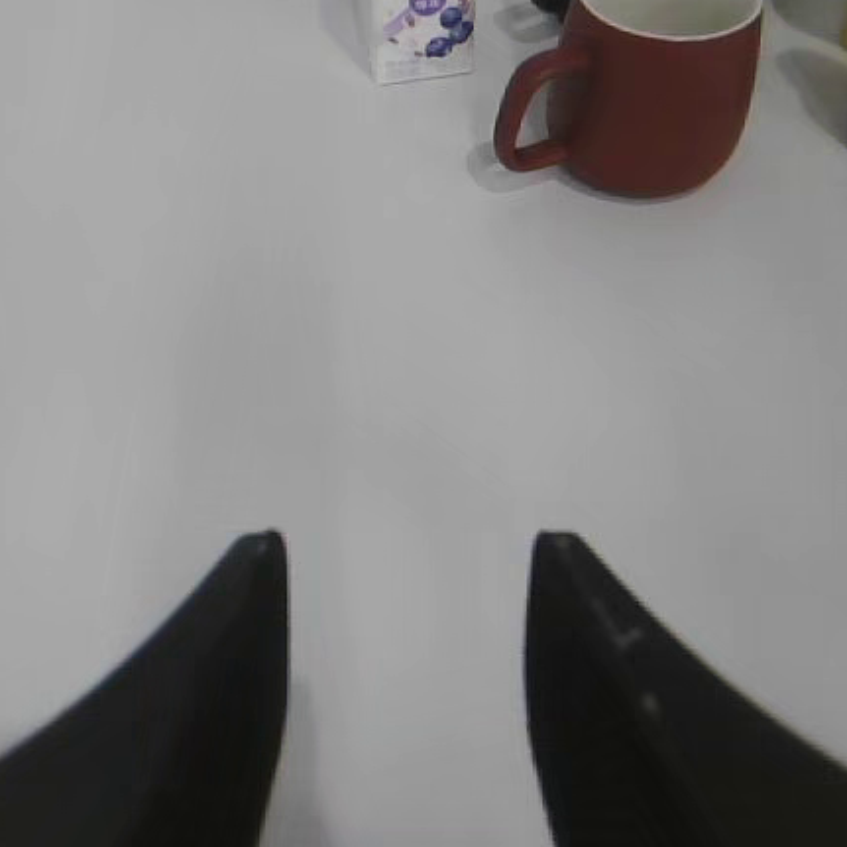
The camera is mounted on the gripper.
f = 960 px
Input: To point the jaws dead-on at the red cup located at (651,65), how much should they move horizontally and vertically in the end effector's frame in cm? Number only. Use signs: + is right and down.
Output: [10.4, -3.9]
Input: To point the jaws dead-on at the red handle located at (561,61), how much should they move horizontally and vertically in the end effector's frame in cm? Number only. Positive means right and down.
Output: [7.0, -3.9]
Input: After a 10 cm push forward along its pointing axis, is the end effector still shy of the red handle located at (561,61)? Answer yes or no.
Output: yes
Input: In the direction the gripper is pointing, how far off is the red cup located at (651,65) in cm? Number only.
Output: 31.1
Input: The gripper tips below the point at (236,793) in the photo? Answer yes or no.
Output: no
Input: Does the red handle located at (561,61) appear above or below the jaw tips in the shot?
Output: above
